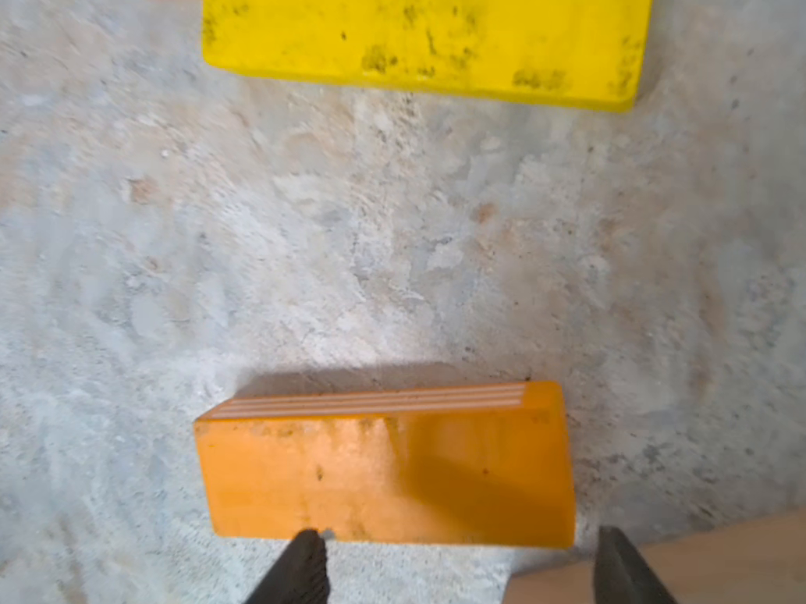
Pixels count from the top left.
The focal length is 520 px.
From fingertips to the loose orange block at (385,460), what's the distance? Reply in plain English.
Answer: Distance from the fingertips to the loose orange block at (385,460): 2.5 cm.
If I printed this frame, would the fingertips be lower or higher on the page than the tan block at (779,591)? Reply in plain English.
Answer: In the frame, the fingertips appear higher than the tan block at (779,591).
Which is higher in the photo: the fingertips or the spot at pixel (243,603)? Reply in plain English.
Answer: In the photo, the fingertips appear higher than the spot at pixel (243,603).
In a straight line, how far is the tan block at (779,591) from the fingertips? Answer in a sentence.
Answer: Distance from the claw tips to the tan block at (779,591) is estimated at 6.3 cm.
